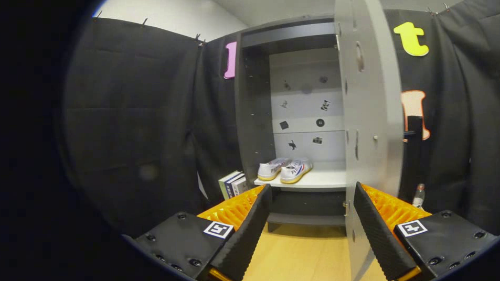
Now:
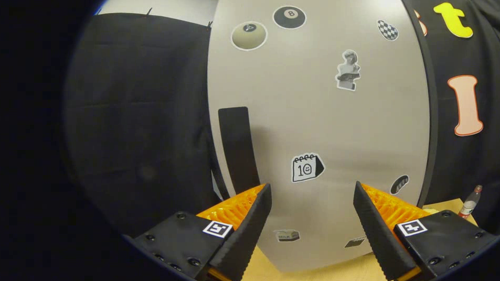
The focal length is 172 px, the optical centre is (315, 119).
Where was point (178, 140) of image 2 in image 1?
[169, 143]
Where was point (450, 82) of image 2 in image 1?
[401, 96]
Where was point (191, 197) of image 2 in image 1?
[181, 195]
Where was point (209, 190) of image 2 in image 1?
[196, 189]
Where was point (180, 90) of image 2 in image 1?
[172, 99]
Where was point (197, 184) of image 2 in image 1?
[186, 183]
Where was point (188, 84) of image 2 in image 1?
[178, 95]
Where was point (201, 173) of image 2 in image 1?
[188, 172]
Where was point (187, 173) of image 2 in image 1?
[177, 172]
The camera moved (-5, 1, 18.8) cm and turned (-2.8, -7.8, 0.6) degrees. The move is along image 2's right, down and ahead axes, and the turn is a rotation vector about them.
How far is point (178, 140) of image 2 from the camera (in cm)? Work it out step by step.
Match in image 1: (169, 143)
Lens distortion: too large to triangulate
Depth by eye ≈ 69.1 cm
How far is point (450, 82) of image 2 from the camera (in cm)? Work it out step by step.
Match in image 1: (401, 96)
Lens distortion: too large to triangulate
Depth by eye ≈ 58.6 cm
